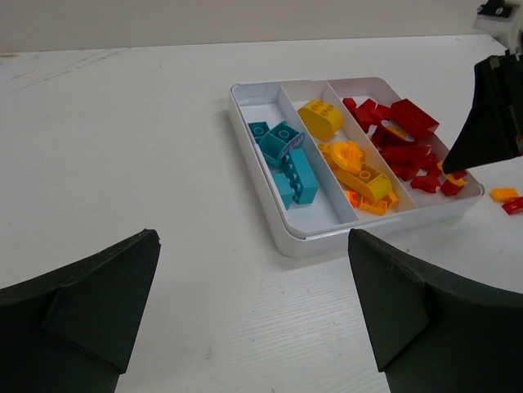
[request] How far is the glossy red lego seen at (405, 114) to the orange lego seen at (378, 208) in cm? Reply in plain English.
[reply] Straight-line distance, the glossy red lego seen at (405, 114) to the orange lego seen at (378, 208): 15.4 cm.
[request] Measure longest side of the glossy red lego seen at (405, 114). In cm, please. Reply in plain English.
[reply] The longest side of the glossy red lego seen at (405, 114) is approximately 6.7 cm.
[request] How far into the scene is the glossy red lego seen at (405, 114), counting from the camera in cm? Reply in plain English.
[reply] The range from the camera to the glossy red lego seen at (405, 114) is 44.3 cm.
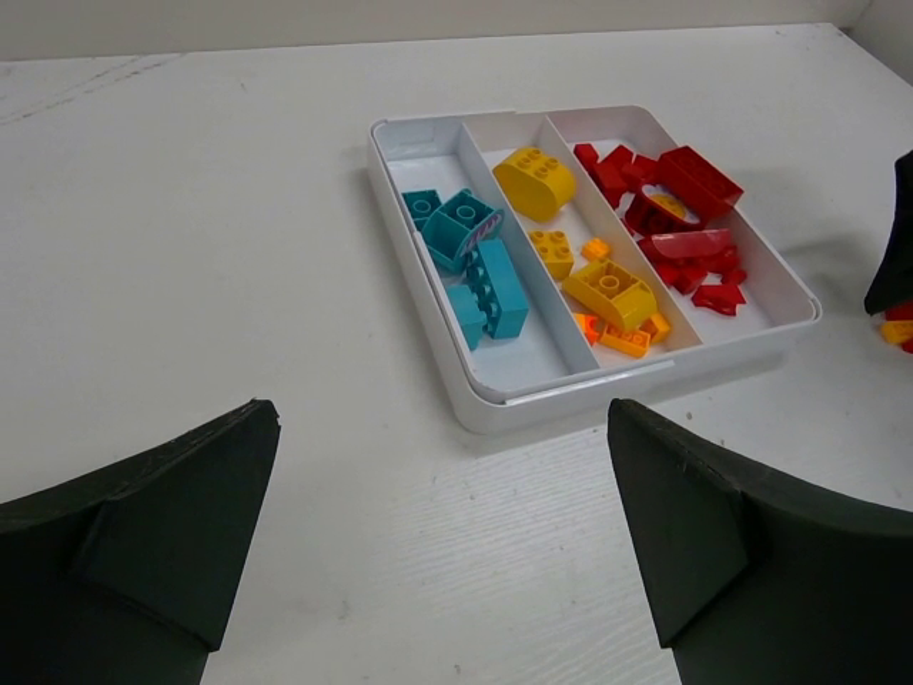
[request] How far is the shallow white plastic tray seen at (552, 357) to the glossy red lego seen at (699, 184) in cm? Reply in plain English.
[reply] Straight-line distance, the shallow white plastic tray seen at (552, 357) to the glossy red lego seen at (699, 184): 18.8 cm.
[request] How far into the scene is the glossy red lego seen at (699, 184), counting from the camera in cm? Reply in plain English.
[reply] The range from the camera to the glossy red lego seen at (699, 184) is 43.0 cm.
